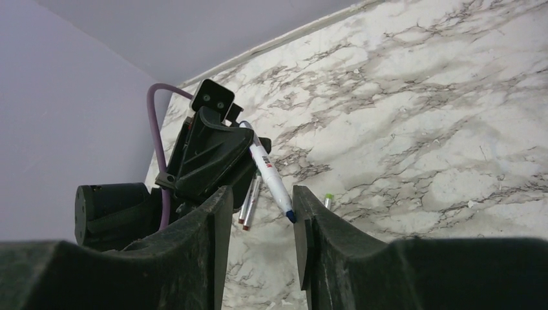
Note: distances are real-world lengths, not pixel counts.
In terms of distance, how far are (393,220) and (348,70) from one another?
0.922ft

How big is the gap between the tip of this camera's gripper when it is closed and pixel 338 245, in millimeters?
81

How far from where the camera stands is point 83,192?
260 mm

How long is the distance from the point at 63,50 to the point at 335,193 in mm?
740

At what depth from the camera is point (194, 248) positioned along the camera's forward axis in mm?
77

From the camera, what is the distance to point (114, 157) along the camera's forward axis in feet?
2.455

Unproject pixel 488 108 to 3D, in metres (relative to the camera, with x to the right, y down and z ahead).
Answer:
(0.268, -0.061, 0.349)

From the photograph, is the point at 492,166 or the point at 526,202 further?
the point at 492,166

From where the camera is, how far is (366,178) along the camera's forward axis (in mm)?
406

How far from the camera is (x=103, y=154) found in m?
0.725

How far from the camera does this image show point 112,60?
77.9 cm

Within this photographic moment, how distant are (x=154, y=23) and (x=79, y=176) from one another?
0.418 meters

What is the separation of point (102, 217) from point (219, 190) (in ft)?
0.625

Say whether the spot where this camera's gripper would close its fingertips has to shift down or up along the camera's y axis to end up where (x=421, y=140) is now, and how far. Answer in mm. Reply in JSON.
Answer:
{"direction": "up", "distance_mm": 41}

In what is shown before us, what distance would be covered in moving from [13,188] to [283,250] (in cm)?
57.2

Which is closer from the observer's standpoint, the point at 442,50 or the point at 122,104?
the point at 442,50

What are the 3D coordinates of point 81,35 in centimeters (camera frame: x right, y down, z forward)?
(-50.7, -31.8, 72.3)

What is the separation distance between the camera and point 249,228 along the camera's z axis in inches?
19.34

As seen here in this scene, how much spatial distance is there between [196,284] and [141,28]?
0.794 meters

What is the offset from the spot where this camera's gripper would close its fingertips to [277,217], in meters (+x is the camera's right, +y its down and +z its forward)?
(0.009, 0.082, 0.318)

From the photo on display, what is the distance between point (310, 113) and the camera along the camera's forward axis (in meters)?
0.516

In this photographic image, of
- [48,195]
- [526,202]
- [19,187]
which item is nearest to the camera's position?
[526,202]

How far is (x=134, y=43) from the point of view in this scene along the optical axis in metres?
0.759

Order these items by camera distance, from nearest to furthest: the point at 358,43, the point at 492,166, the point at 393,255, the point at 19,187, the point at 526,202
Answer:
the point at 393,255, the point at 526,202, the point at 492,166, the point at 358,43, the point at 19,187

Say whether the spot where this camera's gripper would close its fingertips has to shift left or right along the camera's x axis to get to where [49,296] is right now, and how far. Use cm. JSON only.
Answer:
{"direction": "left", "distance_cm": 1.9}

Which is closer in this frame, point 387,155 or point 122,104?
point 387,155

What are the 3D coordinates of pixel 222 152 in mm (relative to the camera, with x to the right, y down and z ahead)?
(-41, -3, 216)
